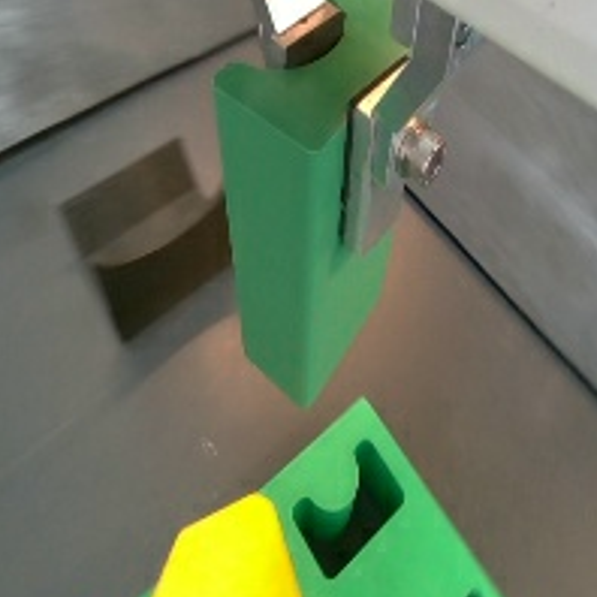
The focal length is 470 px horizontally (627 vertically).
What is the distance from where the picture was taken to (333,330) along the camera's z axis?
0.576ft

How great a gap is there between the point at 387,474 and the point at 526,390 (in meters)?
0.152

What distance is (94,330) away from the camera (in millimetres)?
394

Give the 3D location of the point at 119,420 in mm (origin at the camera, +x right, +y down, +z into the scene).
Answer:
(-135, 69, 358)

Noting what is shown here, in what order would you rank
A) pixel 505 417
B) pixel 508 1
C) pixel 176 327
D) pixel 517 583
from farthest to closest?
1. pixel 176 327
2. pixel 505 417
3. pixel 517 583
4. pixel 508 1

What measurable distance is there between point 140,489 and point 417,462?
0.201 meters

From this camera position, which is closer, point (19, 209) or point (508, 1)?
point (508, 1)

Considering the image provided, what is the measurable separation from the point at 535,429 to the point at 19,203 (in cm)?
48.5

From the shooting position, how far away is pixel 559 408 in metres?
0.371

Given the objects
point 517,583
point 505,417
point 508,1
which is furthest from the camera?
point 505,417

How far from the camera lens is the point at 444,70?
0.332ft

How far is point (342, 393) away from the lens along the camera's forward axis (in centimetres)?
37.4

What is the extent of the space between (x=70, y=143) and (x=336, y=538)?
405mm

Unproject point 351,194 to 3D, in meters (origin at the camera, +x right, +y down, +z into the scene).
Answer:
(0.014, -0.021, 0.127)

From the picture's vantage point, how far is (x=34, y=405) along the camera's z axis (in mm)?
362

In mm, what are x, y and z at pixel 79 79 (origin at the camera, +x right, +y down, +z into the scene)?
(-236, -177, 506)

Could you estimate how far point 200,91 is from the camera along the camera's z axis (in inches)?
21.41

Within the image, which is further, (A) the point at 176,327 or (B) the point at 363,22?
(A) the point at 176,327

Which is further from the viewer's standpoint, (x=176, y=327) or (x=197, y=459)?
(x=176, y=327)

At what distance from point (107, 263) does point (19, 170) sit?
217 mm

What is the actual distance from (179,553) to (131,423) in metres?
0.155

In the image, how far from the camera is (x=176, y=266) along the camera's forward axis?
0.383m

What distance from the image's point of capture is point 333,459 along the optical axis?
0.973 ft
